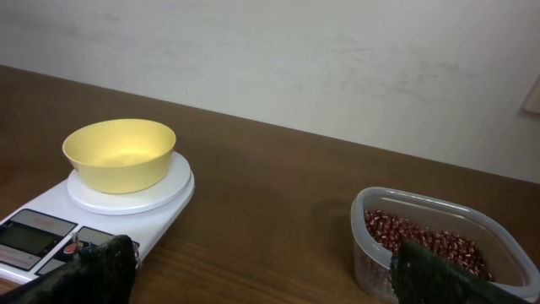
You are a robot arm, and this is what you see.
(1) Report fingertip-to-bowl at (116,150) range. (Unit: m) Roughly is fine. Number only.
Solution: 0.34
(2) How far is it from the fingertips to the scale at (72,209), in m? Roughly is fine. Number only.
Solution: 0.30
